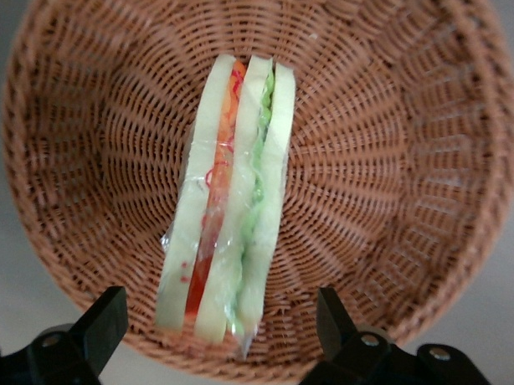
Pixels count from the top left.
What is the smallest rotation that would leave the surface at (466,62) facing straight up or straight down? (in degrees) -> 60
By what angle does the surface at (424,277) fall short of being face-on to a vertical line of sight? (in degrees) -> 63
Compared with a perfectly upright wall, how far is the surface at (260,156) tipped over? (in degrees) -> 46
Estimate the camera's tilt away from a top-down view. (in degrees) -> 18
